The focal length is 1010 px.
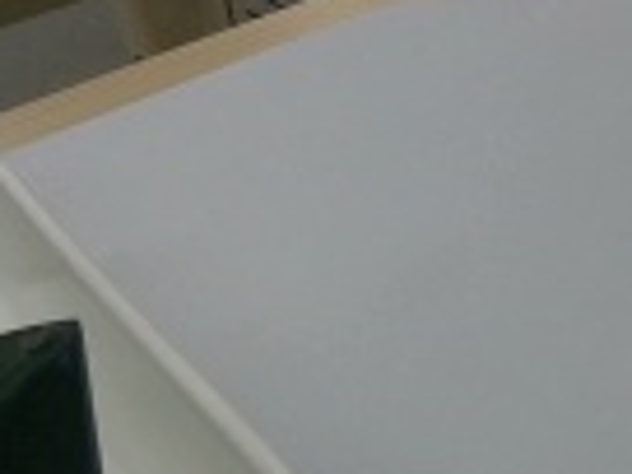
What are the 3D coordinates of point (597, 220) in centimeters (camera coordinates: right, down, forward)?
(9.6, -0.6, 33.5)

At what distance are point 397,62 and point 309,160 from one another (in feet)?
0.297

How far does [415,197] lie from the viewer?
0.369 metres

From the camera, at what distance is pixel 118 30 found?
6.258ft

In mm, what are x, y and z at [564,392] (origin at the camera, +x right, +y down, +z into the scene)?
(68, 42, 267)

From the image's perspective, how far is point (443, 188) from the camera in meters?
0.372

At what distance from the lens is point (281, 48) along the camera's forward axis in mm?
512

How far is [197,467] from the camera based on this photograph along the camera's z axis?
16.2cm

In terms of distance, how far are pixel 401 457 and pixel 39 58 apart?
173.1 cm

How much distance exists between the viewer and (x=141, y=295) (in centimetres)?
35.0

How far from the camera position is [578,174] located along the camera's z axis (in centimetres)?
36.3

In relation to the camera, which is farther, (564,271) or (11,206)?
(564,271)

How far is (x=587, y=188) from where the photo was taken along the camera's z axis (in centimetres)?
35.3

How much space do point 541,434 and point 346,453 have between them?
51 mm

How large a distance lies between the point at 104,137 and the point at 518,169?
0.620 feet

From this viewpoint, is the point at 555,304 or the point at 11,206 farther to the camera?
the point at 555,304

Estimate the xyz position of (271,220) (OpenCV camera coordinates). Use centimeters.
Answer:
(-1.4, -0.6, 37.6)

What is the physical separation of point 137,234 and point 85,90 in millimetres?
192

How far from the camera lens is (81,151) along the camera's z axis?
45.6cm

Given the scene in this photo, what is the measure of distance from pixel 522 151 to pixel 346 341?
0.402 feet
